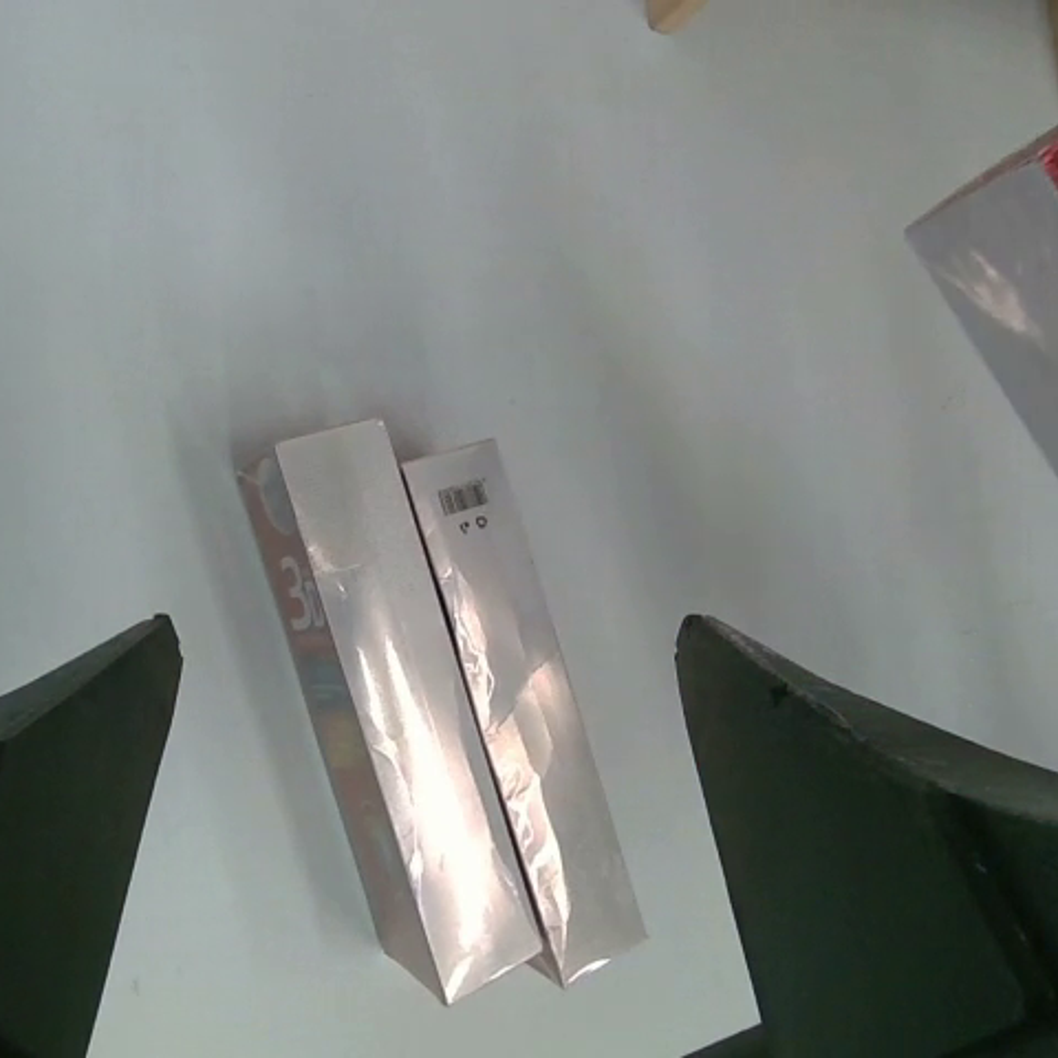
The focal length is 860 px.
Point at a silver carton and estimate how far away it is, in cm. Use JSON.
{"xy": [468, 516], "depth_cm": 31.1}
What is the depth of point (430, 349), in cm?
37.6
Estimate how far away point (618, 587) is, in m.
0.405
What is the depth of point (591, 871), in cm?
31.6
